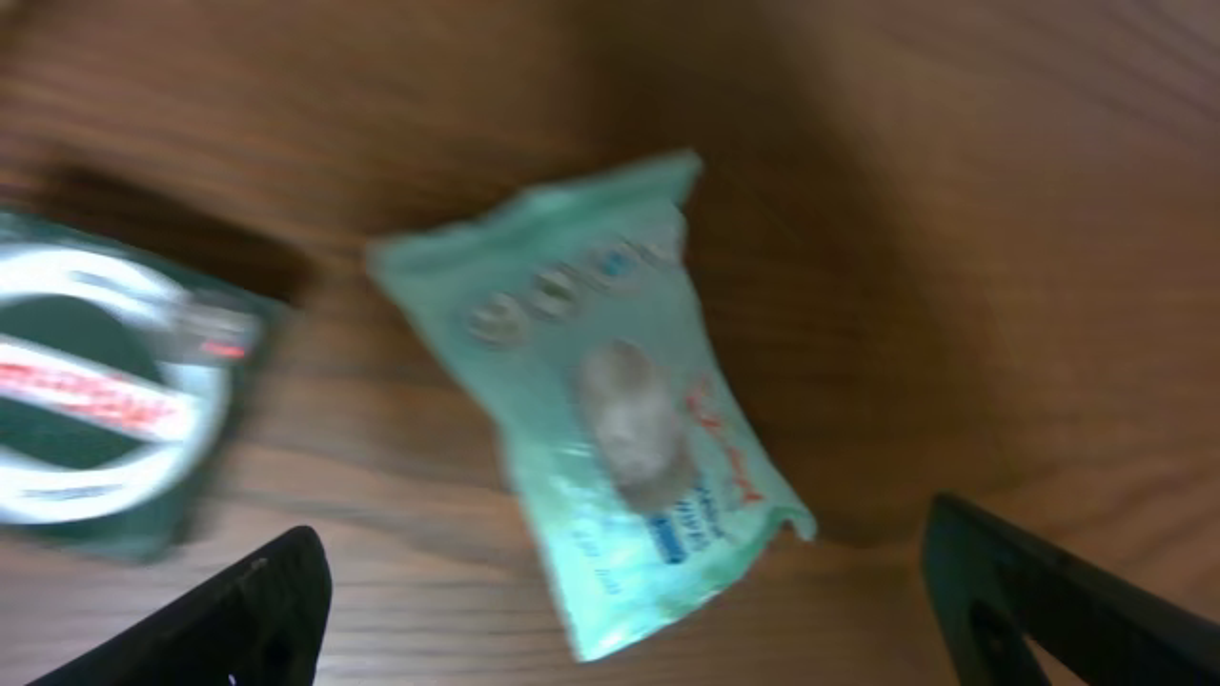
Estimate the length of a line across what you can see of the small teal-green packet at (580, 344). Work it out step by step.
True span: about 12.0 cm
Edge pixels: (526, 191), (678, 618)
Span in the image = sqrt((678 - 526)^2 + (618 - 191)^2) = 453 px
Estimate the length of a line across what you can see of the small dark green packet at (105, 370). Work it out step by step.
True span: about 6.2 cm
Edge pixels: (47, 539), (146, 254)
Span in the image = sqrt((146 - 47)^2 + (539 - 254)^2) = 302 px
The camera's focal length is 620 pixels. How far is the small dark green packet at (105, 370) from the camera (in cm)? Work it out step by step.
Depth = focal length * true span / span in the image = 620 * 6.2 / 302 = 12.7 cm
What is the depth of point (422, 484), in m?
0.170
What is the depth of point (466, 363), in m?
0.147
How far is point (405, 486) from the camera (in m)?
0.169
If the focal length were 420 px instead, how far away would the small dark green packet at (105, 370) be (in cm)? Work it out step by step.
Depth = focal length * true span / span in the image = 420 * 6.2 / 302 = 8.6 cm
